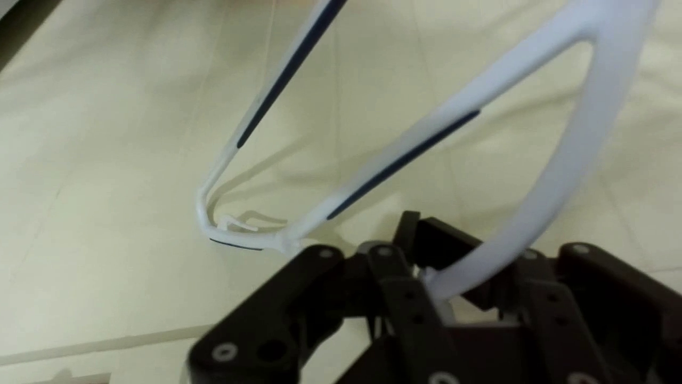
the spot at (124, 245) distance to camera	13.8 inches
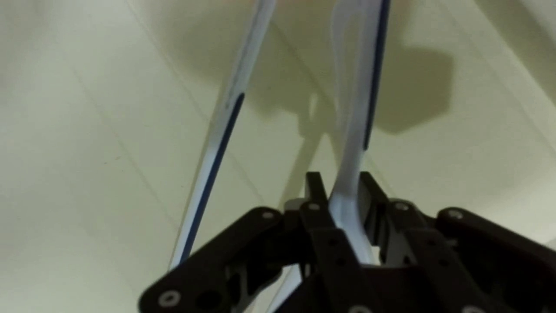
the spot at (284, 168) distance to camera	8.9 inches
